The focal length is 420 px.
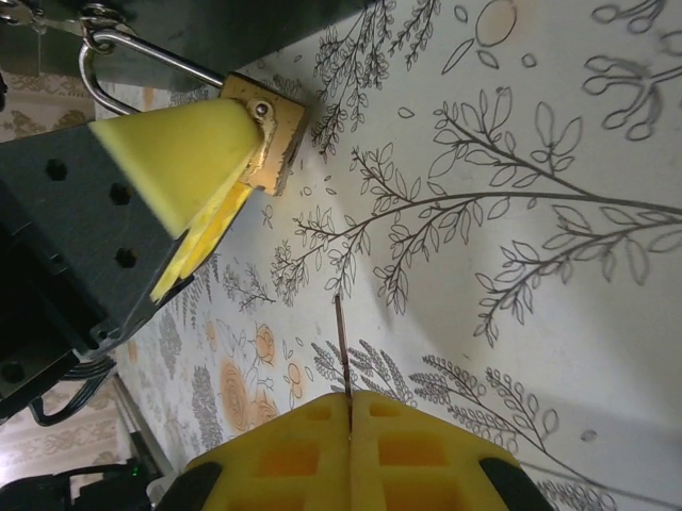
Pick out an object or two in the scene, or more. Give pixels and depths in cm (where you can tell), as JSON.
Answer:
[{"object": "key", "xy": [341, 351], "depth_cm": 13.3}, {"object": "matt printed tablecloth", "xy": [554, 297], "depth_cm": 7.5}, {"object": "padlock", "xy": [279, 133], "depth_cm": 12.3}, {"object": "mirror-polished metal shackle", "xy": [150, 53]}]

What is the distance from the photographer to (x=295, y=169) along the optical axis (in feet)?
0.482

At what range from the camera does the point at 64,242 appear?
109 millimetres

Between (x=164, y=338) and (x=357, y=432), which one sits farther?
(x=164, y=338)

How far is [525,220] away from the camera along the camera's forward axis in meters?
0.079

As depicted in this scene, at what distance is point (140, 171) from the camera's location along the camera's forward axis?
10.4 centimetres

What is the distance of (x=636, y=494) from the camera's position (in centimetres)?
6.7

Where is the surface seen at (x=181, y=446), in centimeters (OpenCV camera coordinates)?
(-12.8, 15.1, 32.5)

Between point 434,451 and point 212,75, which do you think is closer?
point 434,451

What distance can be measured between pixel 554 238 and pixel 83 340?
0.128 m

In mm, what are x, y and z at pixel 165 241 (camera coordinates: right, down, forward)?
(-47, -4, 108)

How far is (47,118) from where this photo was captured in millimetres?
639

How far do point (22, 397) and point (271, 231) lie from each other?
9.4 centimetres

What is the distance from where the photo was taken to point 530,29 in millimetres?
75

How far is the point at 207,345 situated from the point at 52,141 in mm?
168

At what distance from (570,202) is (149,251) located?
98 mm

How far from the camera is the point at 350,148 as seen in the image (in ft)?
0.398

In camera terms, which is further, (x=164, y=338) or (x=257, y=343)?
(x=164, y=338)
